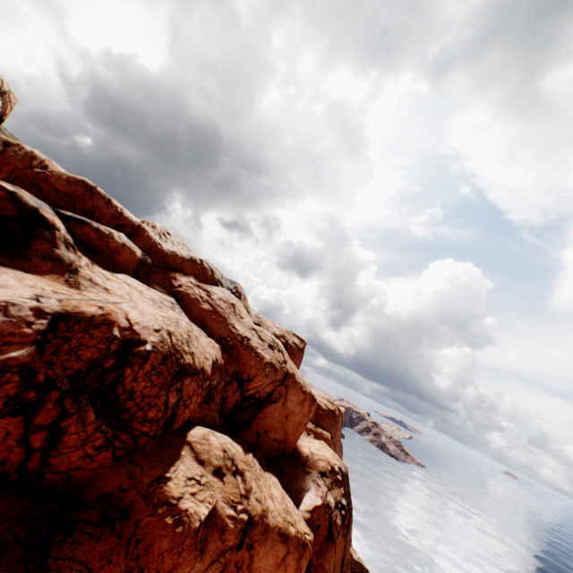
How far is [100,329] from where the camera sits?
15945mm

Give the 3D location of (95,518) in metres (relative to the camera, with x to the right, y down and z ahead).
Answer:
(-9.44, 11.47, 14.15)

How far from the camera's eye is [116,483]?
15.5 meters

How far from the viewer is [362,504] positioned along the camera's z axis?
67.0 metres

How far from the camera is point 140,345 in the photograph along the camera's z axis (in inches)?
666

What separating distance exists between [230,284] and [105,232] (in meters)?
16.2

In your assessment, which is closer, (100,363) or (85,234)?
(100,363)

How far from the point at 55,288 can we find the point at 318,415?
1833 inches

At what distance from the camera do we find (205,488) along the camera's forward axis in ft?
58.3

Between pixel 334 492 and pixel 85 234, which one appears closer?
pixel 85 234

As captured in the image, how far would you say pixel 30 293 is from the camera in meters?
16.2

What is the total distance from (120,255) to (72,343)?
12883 millimetres

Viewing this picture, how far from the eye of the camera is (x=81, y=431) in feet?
46.7

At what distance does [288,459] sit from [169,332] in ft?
78.2

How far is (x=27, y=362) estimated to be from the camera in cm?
1350

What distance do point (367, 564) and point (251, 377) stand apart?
42.6 meters

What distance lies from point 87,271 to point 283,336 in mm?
27283

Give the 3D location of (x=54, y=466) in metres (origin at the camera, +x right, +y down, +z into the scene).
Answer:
(-11.36, 8.78, 14.01)

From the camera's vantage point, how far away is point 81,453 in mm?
14477

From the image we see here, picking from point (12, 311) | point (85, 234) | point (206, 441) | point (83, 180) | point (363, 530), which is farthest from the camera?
point (363, 530)

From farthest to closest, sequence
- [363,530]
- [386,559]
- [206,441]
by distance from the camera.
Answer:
1. [363,530]
2. [386,559]
3. [206,441]

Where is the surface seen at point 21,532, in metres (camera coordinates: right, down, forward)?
(-10.86, 10.05, 11.72)

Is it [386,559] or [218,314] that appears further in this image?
[386,559]
